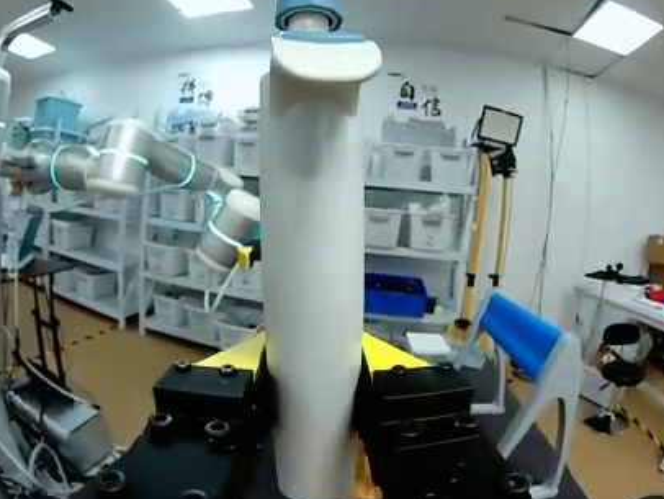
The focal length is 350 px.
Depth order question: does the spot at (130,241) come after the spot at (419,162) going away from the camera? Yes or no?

yes

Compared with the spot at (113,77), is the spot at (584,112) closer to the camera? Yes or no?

yes

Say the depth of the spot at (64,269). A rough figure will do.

roughly 4 feet

